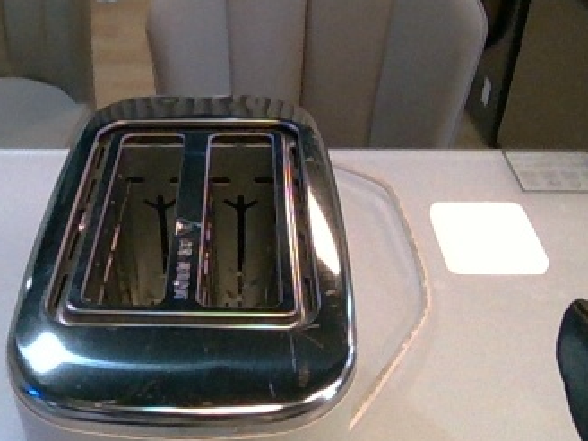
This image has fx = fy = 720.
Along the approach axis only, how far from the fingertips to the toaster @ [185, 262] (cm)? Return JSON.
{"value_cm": 19.6}
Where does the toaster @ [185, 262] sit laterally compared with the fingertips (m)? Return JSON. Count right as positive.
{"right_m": -0.018}
